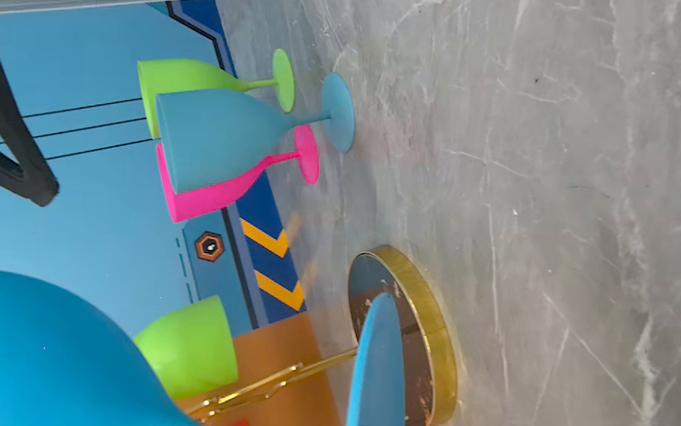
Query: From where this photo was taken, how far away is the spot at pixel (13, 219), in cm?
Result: 72 centimetres
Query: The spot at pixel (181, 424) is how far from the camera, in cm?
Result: 11 centimetres
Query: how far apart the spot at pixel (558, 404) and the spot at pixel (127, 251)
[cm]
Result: 64 centimetres
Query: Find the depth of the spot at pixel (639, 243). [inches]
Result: 9 inches
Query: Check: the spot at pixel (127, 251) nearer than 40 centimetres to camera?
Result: no
